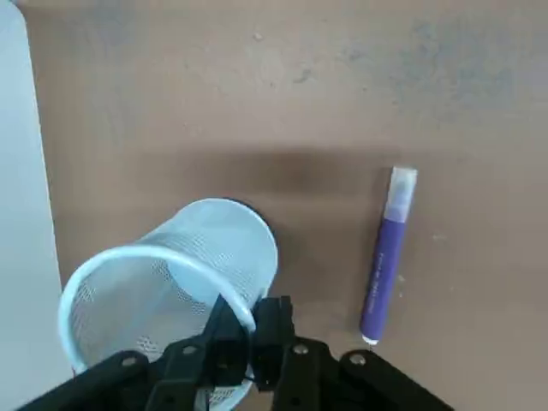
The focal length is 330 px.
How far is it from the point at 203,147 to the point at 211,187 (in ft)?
0.088

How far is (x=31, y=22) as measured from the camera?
0.665 ft

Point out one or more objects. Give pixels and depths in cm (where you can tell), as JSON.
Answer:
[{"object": "purple marker", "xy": [385, 258], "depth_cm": 23.0}, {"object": "blue pencil holder", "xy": [172, 274]}]

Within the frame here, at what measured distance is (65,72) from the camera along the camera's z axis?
210 mm

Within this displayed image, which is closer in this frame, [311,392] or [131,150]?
[311,392]

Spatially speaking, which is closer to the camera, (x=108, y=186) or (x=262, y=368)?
(x=262, y=368)

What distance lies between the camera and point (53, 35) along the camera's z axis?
0.670 ft

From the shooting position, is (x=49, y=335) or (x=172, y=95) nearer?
(x=172, y=95)

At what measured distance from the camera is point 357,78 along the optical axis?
0.206 m

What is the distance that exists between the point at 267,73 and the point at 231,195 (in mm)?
83

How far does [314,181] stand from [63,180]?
174mm

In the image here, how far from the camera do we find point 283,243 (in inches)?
9.31

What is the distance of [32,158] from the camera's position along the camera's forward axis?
0.213 meters

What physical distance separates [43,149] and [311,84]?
0.185 meters

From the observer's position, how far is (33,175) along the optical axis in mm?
215

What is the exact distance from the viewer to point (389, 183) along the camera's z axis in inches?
8.78

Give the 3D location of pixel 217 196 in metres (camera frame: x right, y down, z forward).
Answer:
(-0.040, -0.009, 0.229)

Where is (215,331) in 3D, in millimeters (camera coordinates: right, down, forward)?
(-21, 42, 114)
